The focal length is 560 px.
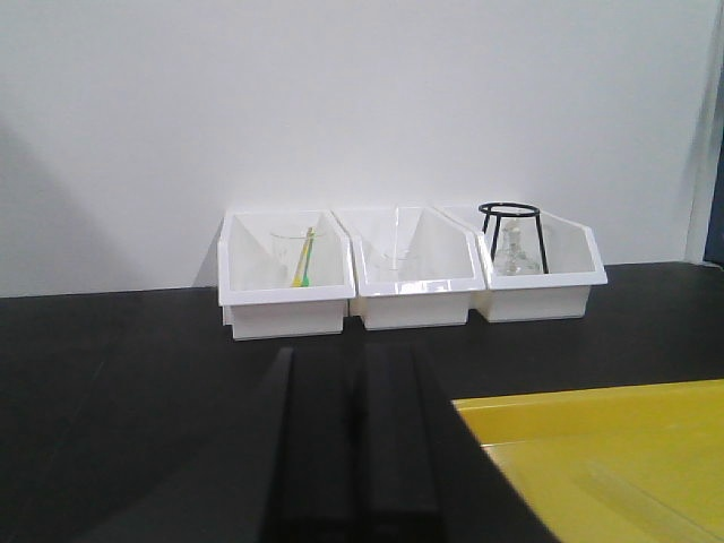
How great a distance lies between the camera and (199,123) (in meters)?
0.77

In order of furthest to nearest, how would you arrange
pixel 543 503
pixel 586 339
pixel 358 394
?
pixel 586 339 → pixel 543 503 → pixel 358 394

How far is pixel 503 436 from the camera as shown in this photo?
1.471 ft

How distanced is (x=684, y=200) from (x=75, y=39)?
3.126ft

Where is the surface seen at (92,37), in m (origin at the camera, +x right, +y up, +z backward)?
(-0.328, 0.269, -0.718)

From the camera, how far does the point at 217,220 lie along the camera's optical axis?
0.81m

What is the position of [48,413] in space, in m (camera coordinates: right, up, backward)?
(-0.264, -0.145, -0.494)

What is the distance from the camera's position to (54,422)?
482mm

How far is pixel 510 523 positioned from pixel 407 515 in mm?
12

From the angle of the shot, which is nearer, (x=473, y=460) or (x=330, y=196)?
(x=473, y=460)

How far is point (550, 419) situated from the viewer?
0.46m

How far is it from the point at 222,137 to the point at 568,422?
563 millimetres

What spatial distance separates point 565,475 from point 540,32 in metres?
0.64

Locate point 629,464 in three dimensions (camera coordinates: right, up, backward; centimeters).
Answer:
(21.3, -16.4, -42.8)

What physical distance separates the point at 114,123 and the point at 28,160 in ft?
0.39

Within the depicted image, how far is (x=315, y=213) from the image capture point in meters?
0.82

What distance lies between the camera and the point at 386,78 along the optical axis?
2.624 ft

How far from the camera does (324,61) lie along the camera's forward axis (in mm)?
778

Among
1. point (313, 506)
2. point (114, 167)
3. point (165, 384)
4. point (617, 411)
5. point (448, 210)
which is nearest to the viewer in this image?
point (313, 506)

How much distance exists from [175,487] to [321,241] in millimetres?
652

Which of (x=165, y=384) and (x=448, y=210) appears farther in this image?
(x=448, y=210)

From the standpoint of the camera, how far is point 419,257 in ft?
2.74

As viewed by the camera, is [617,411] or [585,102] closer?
[617,411]
